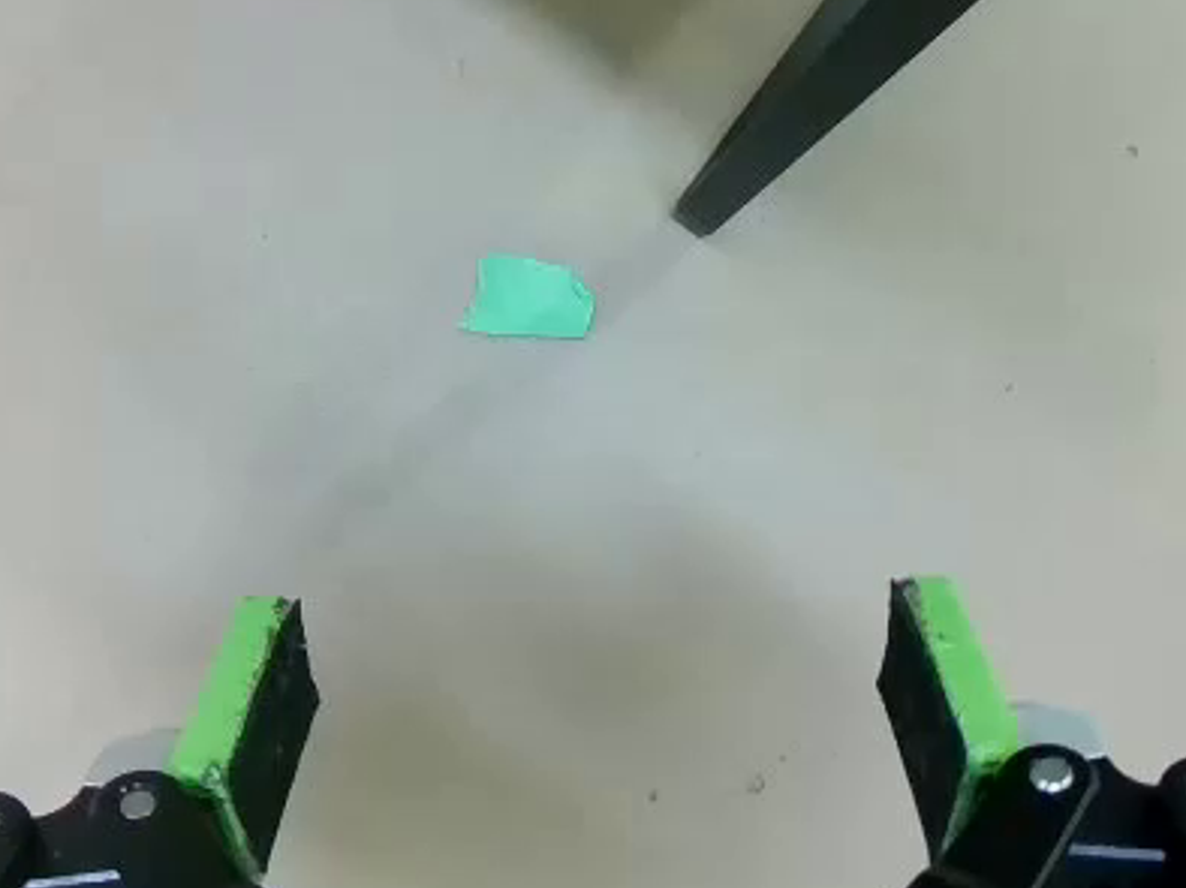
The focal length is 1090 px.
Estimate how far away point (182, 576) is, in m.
0.24
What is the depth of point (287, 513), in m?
0.25
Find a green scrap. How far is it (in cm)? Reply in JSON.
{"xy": [528, 299], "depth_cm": 26.0}
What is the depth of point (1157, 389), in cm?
27.7
